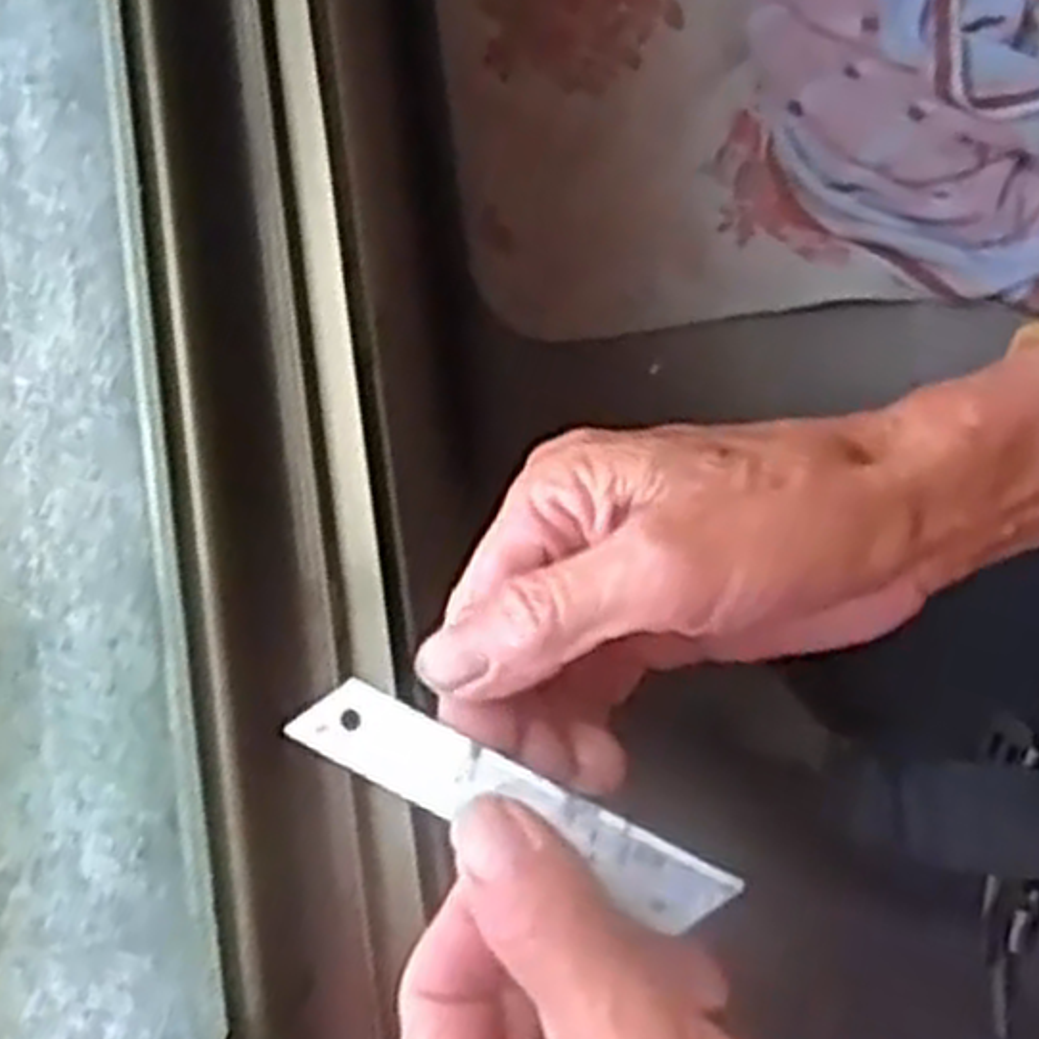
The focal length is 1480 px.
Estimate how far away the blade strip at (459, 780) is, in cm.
32.4
